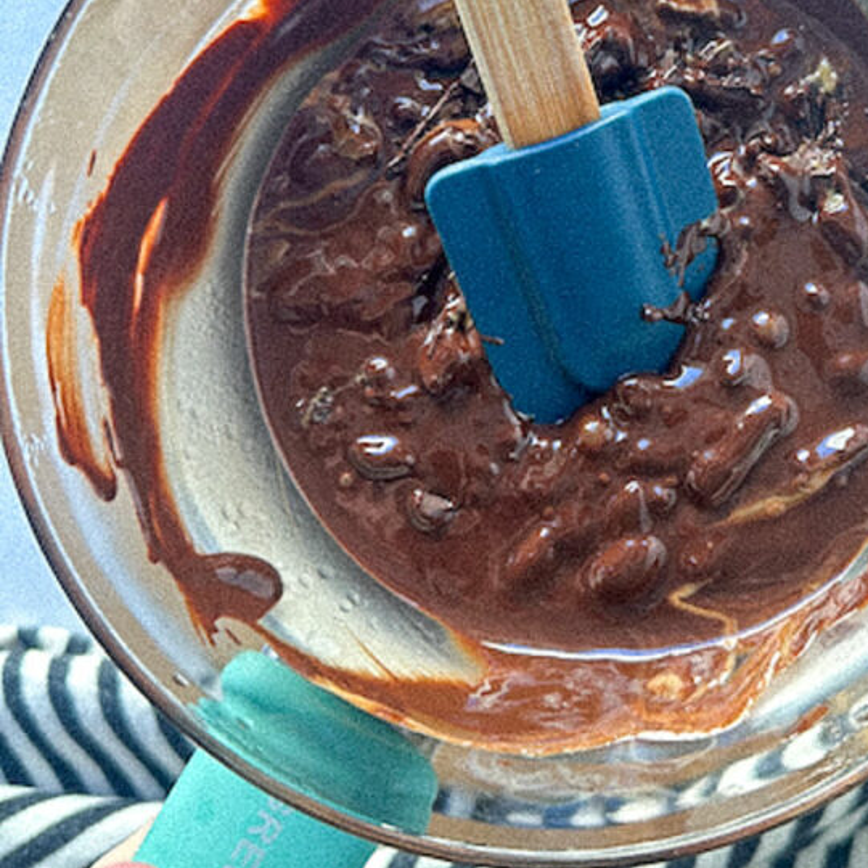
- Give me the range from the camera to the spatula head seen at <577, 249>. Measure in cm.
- 44.4 cm from the camera.
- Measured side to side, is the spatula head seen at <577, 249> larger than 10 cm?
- No.
